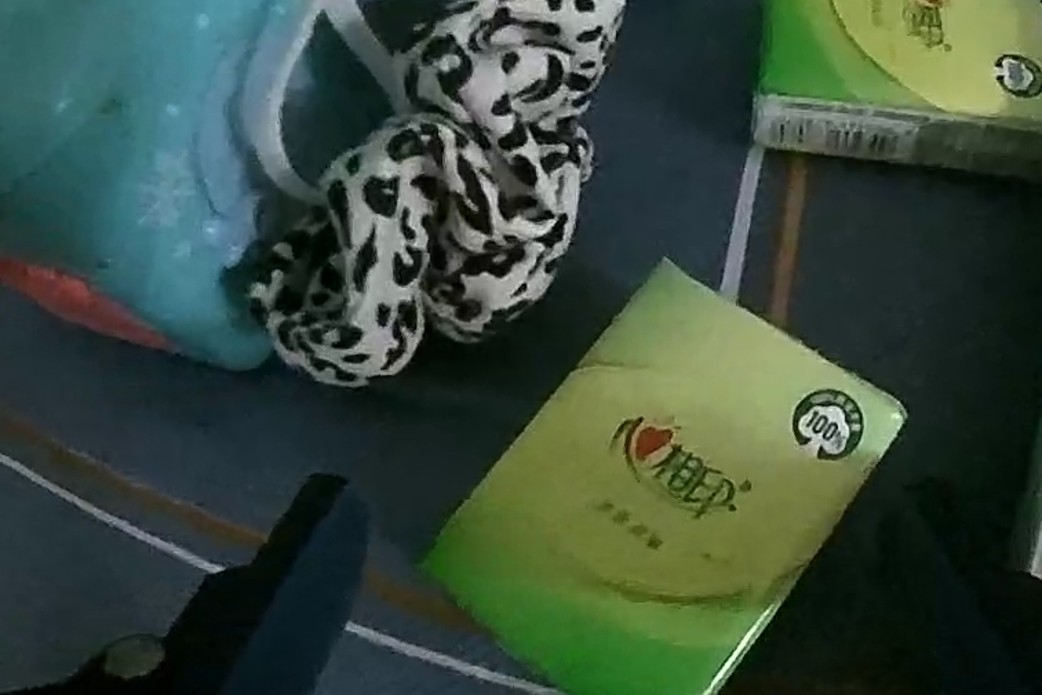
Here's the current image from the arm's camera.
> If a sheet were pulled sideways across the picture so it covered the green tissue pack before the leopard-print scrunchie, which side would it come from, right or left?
Right
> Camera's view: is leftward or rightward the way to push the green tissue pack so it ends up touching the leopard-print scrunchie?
Leftward
